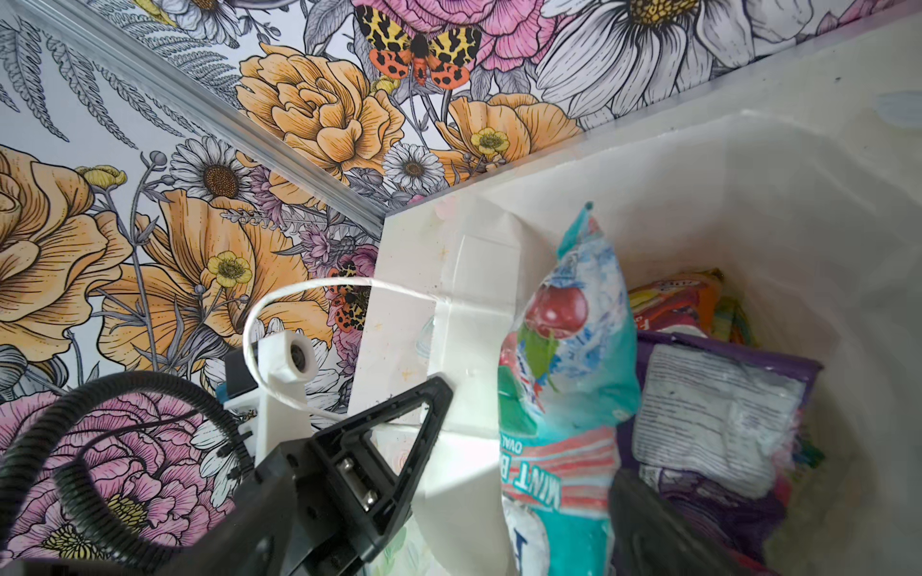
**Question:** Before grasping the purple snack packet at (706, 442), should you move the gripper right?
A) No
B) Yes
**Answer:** B

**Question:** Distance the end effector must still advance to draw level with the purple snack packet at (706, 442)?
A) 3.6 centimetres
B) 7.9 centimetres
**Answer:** A

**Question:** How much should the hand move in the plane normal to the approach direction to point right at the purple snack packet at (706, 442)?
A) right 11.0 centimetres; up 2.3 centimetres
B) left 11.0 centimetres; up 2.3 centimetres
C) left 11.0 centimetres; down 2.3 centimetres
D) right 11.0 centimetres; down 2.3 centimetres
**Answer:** D

